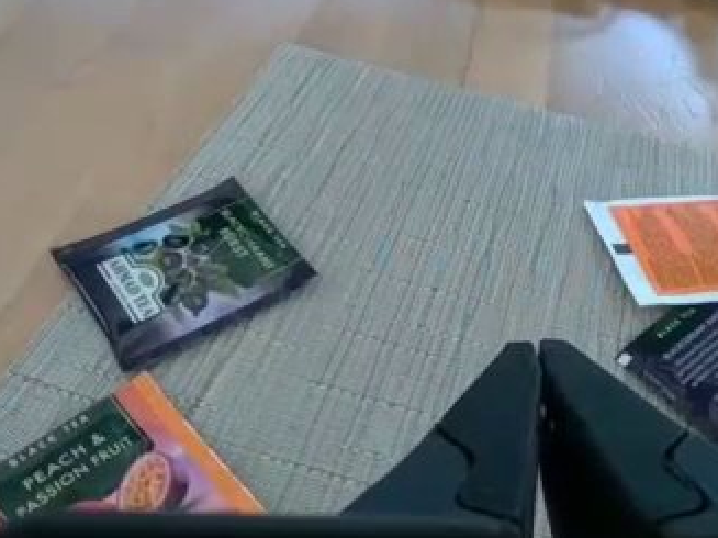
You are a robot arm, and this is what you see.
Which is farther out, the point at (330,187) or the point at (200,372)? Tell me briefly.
the point at (330,187)
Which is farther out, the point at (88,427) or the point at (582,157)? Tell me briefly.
the point at (582,157)
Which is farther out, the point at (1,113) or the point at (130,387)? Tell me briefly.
the point at (1,113)
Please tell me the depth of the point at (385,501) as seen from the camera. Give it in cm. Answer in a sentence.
The camera is 6 centimetres from the point at (385,501).
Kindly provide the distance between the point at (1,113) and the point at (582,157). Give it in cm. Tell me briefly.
Best guess: 27 centimetres.
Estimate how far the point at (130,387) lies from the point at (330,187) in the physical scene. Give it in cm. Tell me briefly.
Somewhere around 12 centimetres.
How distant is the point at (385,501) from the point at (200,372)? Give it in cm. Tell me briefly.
About 20 centimetres apart.
